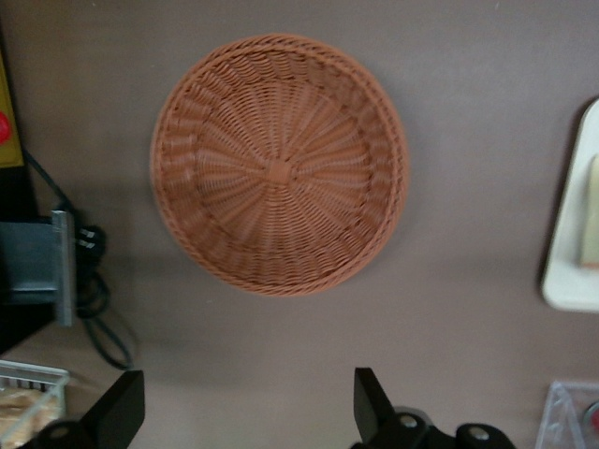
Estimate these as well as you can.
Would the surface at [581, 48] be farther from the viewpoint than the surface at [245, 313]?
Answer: No.
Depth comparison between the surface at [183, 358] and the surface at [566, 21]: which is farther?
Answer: The surface at [183, 358].
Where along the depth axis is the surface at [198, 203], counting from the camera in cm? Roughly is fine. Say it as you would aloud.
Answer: Forty-seven centimetres.
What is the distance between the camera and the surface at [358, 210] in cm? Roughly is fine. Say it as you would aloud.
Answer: Forty-five centimetres.
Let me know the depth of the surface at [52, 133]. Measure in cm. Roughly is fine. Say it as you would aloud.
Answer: Forty-eight centimetres.
